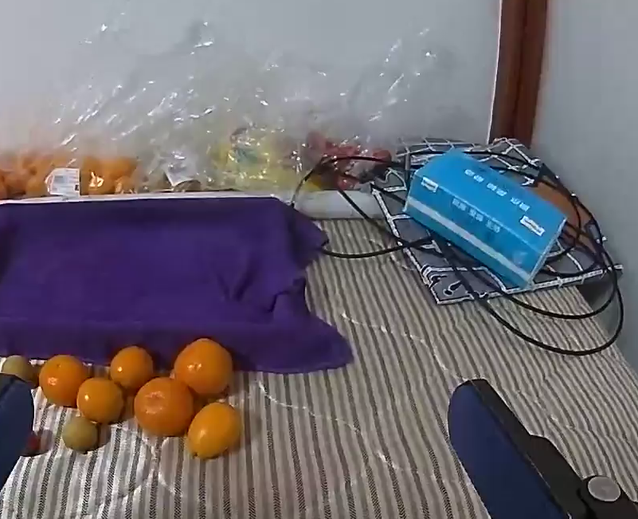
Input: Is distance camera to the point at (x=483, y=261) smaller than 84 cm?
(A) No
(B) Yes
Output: (B) Yes
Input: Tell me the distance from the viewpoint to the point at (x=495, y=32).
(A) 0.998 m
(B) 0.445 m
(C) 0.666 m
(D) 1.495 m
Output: (C) 0.666 m
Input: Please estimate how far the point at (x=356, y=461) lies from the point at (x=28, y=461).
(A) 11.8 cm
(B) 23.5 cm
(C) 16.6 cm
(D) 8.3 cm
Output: (B) 23.5 cm
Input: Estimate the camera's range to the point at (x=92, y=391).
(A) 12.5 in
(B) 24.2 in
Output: (A) 12.5 in
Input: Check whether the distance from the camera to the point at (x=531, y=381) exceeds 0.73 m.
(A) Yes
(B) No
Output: (B) No
